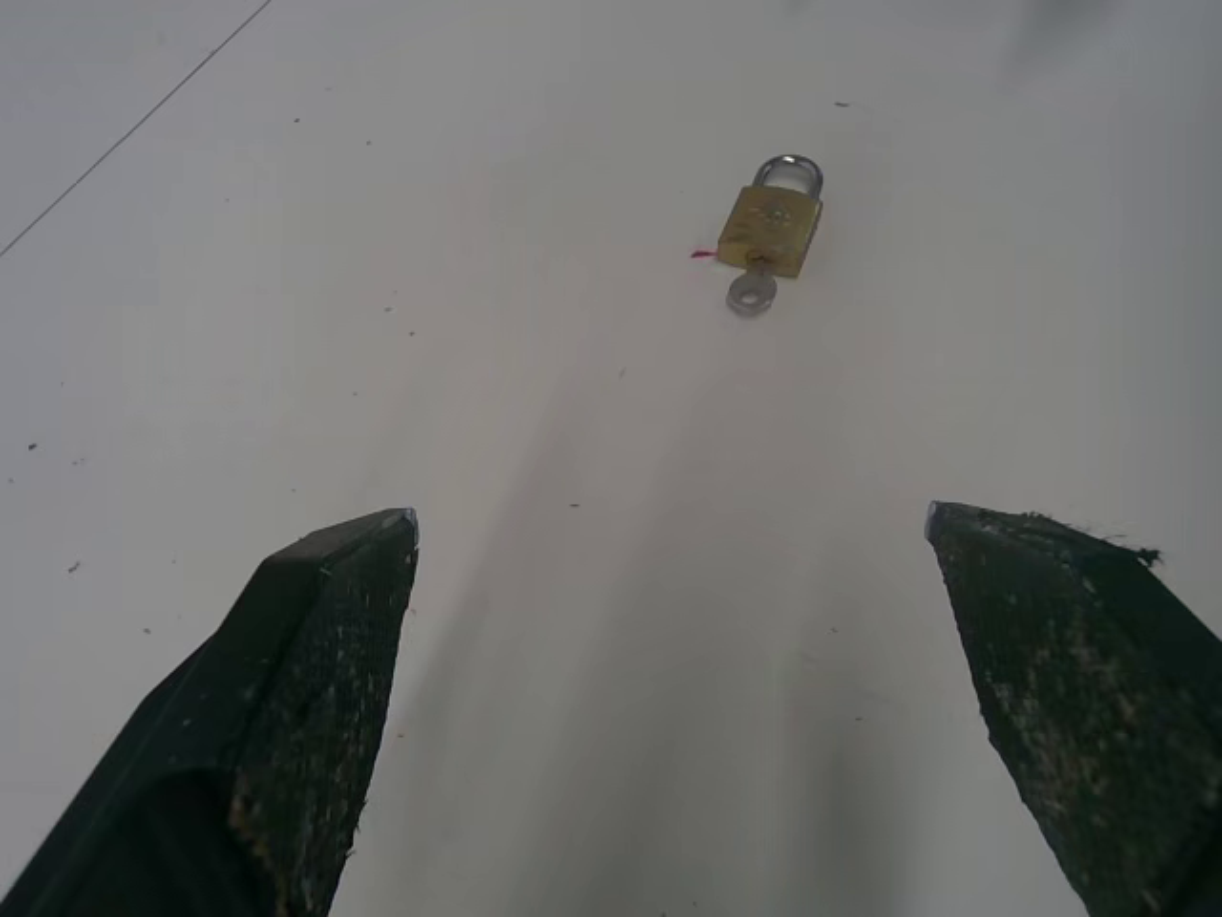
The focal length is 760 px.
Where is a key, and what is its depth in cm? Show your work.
Position in the image: (749, 291)
Endpoints: (728, 293), (776, 293)
Size in the image = 776 − 728 = 48 px
Real size ≈ 1.3 cm
Depth = focal length × real size ÷ size in the image = 760 × 1.3 ÷ 48 = 20.6 cm
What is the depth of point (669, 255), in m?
0.217
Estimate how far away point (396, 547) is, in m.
0.095
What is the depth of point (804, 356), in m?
0.197
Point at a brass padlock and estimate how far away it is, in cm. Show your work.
Position in the image: (774, 224)
Endpoints: (729, 215), (807, 250)
Size in the image = √((807 − 729)² + (250 − 215)²) = 85 px
Real size ≈ 2.4 cm
Depth = focal length × real size ÷ size in the image = 760 × 2.4 ÷ 85 = 21.5 cm
